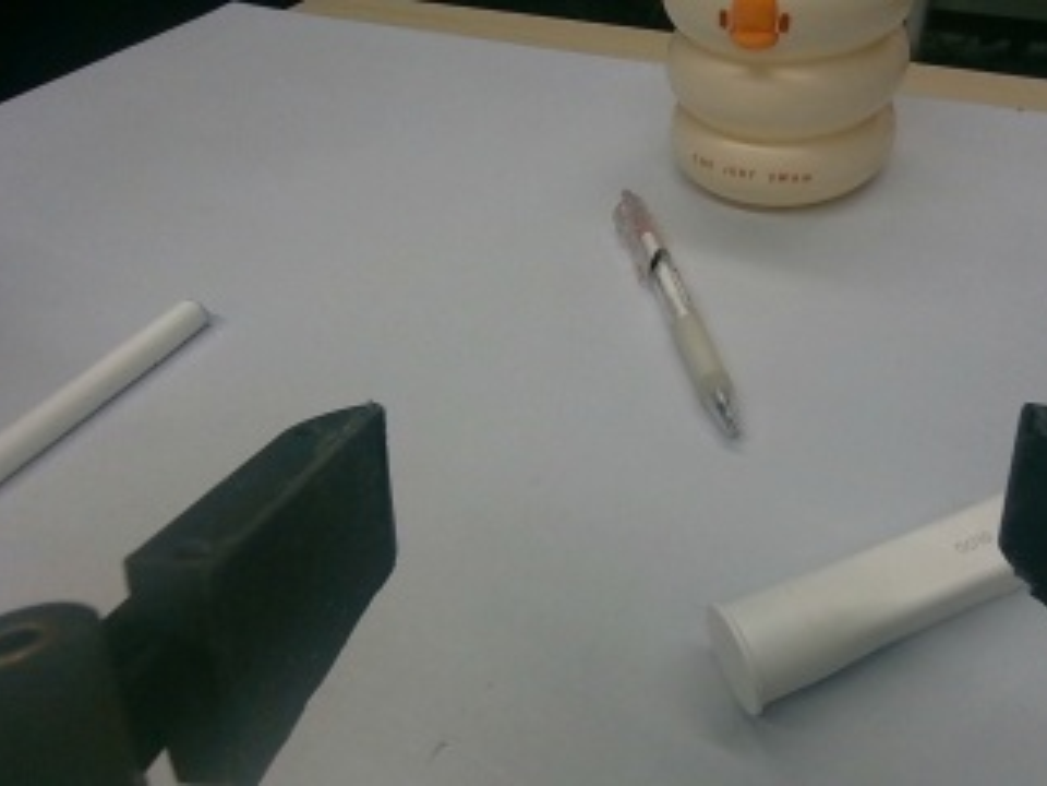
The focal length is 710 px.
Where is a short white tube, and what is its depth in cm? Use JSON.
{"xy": [862, 597], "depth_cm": 16.2}
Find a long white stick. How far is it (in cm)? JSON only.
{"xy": [70, 407], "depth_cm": 25.2}
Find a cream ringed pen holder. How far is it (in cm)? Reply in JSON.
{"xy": [786, 112], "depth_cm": 27.5}
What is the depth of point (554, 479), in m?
0.223
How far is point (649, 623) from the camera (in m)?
0.188
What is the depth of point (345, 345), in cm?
27.9
